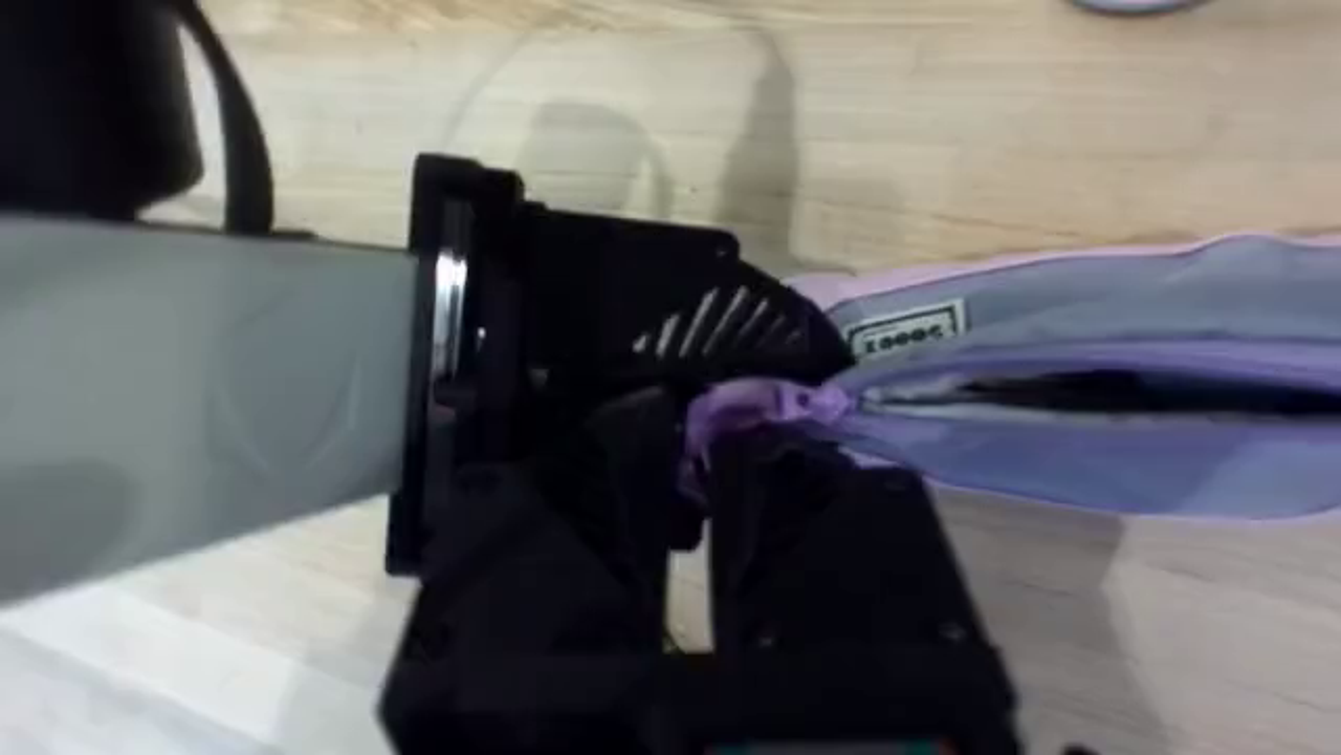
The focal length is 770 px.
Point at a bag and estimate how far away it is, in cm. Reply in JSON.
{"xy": [1044, 376], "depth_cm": 22.6}
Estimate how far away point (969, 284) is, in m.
0.244
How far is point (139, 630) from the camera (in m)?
0.425
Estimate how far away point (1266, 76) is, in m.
0.245
